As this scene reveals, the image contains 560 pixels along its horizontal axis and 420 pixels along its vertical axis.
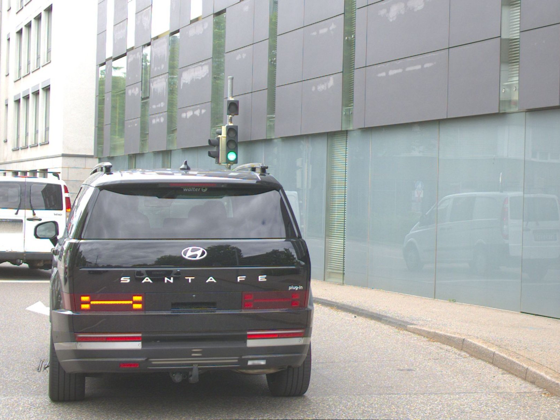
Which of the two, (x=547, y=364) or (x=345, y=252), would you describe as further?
(x=345, y=252)

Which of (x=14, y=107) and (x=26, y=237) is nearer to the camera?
(x=26, y=237)

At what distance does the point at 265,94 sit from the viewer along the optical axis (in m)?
26.5

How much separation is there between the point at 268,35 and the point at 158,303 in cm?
1916

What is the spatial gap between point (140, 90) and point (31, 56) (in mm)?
22446

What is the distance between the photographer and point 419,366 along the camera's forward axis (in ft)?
36.0

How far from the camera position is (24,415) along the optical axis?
830cm

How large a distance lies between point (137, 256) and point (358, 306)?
9333mm

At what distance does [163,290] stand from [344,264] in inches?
595

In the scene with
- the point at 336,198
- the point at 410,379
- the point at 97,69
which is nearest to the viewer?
the point at 410,379

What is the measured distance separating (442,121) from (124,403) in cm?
1135

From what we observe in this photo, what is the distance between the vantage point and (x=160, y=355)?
735 centimetres

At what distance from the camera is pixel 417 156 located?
65.2ft

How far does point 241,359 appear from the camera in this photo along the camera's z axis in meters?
7.75

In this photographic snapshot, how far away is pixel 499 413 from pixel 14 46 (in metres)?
58.9

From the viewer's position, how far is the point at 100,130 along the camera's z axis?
48.2m

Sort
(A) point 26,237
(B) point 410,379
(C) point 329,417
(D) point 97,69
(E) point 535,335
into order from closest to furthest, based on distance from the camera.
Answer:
(C) point 329,417 → (B) point 410,379 → (E) point 535,335 → (A) point 26,237 → (D) point 97,69

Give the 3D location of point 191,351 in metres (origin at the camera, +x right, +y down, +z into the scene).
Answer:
(-0.57, 0.91, 7.76)

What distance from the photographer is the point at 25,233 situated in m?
21.6

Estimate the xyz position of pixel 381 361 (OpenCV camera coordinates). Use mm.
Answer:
(961, 1421, 11311)

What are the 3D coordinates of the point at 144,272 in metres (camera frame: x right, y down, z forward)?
(-0.85, 0.39, 7.52)

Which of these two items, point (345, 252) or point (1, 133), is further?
point (1, 133)

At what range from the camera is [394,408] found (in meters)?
8.72
